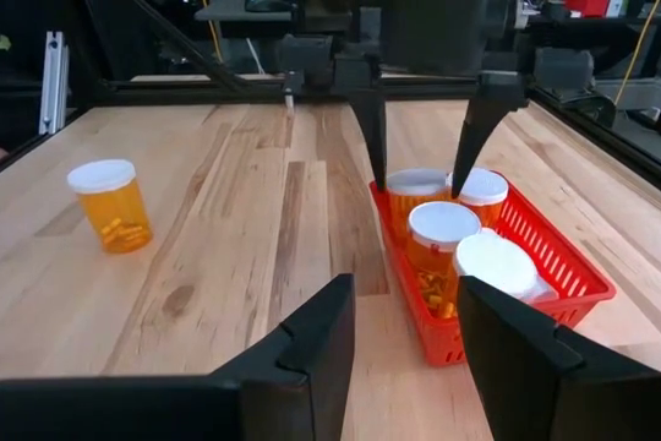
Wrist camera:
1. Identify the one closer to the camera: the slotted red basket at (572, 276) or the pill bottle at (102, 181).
the slotted red basket
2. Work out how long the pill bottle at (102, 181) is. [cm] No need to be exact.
7cm
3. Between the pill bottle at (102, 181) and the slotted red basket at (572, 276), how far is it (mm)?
336mm
